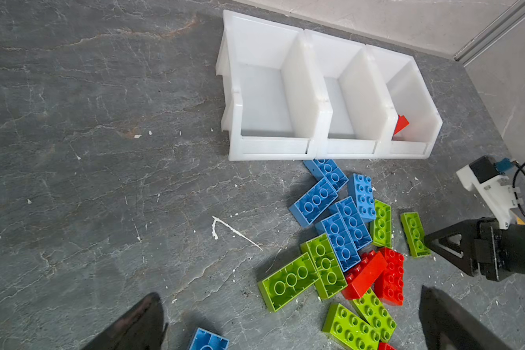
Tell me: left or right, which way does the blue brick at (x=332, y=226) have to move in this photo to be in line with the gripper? Left.
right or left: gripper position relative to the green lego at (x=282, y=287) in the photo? Right.
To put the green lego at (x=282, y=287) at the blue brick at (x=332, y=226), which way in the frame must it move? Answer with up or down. Up.
